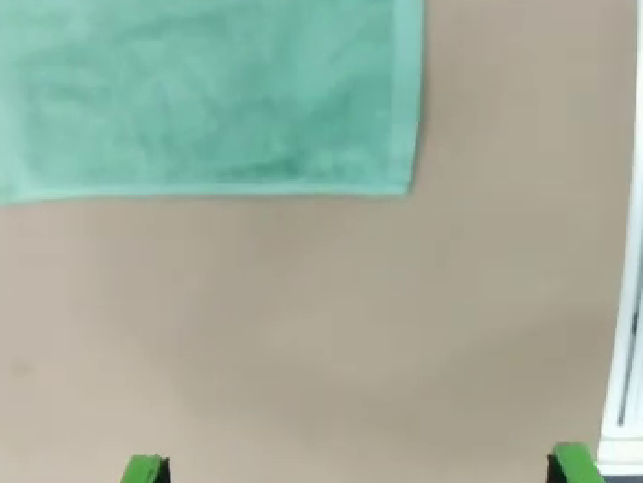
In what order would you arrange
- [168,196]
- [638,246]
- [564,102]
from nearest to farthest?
[564,102] → [168,196] → [638,246]

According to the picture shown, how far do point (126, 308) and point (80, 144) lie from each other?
134mm

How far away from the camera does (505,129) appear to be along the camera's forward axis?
417mm

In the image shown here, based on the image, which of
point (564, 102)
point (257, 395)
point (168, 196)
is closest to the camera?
point (564, 102)

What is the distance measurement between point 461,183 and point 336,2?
0.471ft

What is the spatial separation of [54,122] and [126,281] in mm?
135

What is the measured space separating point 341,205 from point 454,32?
0.453ft

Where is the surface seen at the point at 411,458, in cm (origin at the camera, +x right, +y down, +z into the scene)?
(7.1, 17.1, 50.7)

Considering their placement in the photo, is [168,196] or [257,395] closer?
[168,196]

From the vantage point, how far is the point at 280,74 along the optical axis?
0.434 metres

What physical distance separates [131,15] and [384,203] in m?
0.221

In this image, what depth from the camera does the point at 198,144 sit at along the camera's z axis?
46.1cm

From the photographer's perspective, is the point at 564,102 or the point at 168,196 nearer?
the point at 564,102

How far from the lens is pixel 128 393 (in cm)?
54.3

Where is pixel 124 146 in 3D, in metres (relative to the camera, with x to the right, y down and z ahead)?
(-0.144, -0.070, 0.472)

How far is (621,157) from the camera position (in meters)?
0.405

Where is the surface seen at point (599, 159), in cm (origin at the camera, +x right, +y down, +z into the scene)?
(18.0, -5.5, 40.9)

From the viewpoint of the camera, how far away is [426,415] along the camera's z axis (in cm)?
49.2

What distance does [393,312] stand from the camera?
0.471m

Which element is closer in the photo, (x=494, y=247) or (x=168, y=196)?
(x=494, y=247)

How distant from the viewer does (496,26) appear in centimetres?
39.8

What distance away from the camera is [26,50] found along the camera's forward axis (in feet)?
1.525

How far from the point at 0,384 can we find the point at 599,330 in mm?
522
